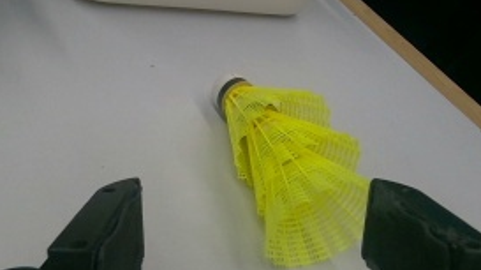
[request] From the image, estimate how long the yellow shuttlecock really is. No need to be exact. Reply in plain English.
[reply] The span of the yellow shuttlecock along its longest direction is 10 cm.
[request] Would you say the yellow shuttlecock is wider than 20 cm? (yes/no)
[reply] No
